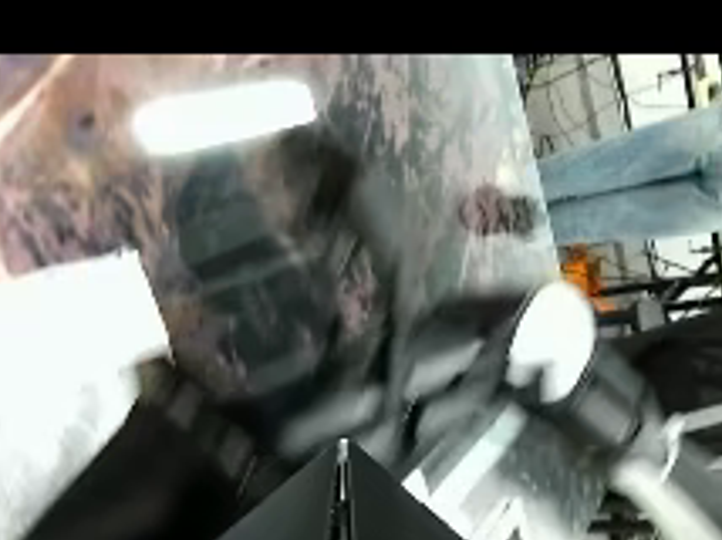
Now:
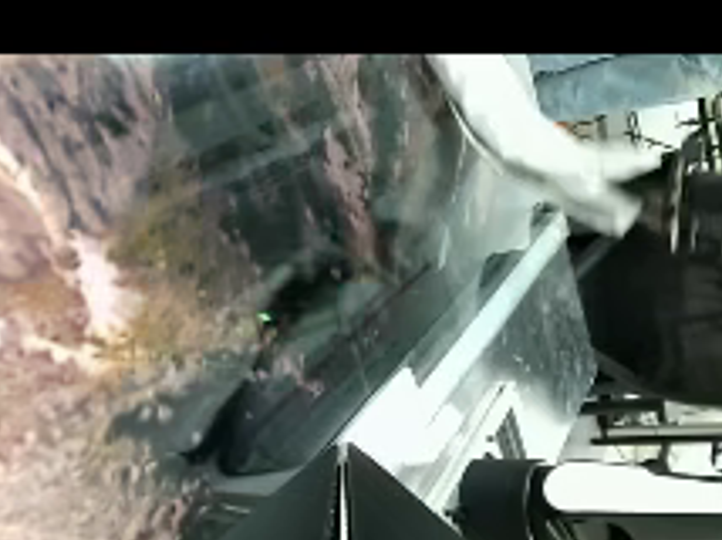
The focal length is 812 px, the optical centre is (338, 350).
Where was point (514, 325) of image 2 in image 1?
[521, 446]
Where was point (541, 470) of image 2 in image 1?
out of view
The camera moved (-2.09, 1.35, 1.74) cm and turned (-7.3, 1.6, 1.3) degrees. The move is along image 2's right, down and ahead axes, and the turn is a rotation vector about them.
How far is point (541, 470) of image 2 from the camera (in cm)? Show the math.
In image 1: out of view, so can't triangulate
Estimated depth: about 78.8 cm
